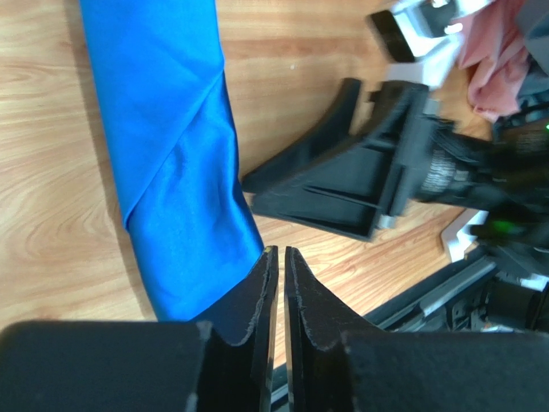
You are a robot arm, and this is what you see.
The cloth near column 170, row 154 is how far from the camera? Approx. 9.3 inches.
Depth estimate for point column 255, row 70, please. Approx. 11.1 inches.
Report the depth value at point column 219, row 119. Approx. 9.9 inches.
What's the straight distance from point column 314, row 199 over to the cloth near column 170, row 154? Approx. 3.8 inches.
Estimate the distance that separates point column 429, row 340 and point column 513, row 161. Approx. 9.8 inches.
Depth check: which is nearer the camera, point column 429, row 340 or point column 513, row 161? Point column 429, row 340.
